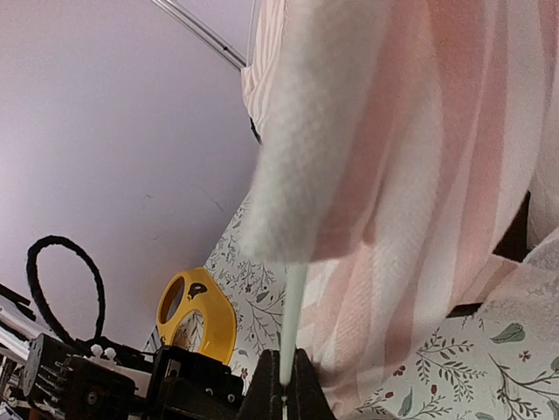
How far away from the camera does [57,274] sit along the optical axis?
59.4 centimetres

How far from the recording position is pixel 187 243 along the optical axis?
30.59 inches

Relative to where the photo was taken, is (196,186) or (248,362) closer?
(248,362)

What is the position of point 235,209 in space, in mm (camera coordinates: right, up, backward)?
(-130, -3, -838)

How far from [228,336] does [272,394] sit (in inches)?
18.29

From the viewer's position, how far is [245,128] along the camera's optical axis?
821mm

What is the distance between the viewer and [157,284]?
745 millimetres

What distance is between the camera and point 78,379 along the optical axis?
99mm

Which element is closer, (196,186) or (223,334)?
(223,334)

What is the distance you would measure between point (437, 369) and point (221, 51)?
83.7 cm

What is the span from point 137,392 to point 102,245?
2.020 ft

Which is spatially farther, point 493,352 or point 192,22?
point 192,22

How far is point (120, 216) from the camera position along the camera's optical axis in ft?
2.209

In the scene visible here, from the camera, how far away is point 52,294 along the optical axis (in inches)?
23.24

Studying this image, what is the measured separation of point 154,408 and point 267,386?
0.460 ft

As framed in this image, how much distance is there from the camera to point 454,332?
0.244 m

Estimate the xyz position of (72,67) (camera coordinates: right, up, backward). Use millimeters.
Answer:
(-510, 344, -549)

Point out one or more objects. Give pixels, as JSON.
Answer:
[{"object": "pet tent", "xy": [410, 175]}]
